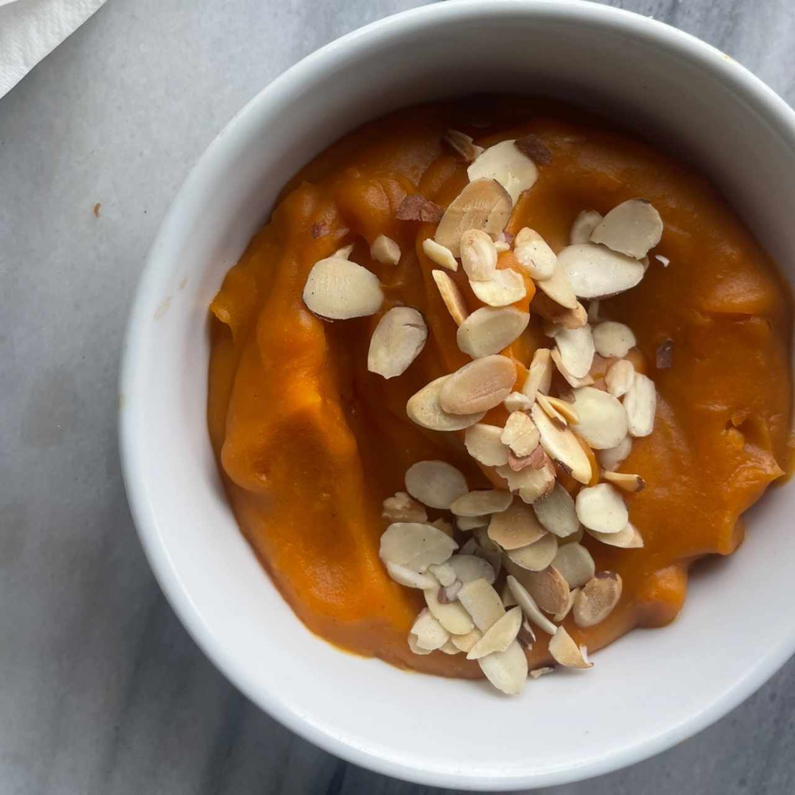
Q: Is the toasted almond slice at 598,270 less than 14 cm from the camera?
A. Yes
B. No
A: B
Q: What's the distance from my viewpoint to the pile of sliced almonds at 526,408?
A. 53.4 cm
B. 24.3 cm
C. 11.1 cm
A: B
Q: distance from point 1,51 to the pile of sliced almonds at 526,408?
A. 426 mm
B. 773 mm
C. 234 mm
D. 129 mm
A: D
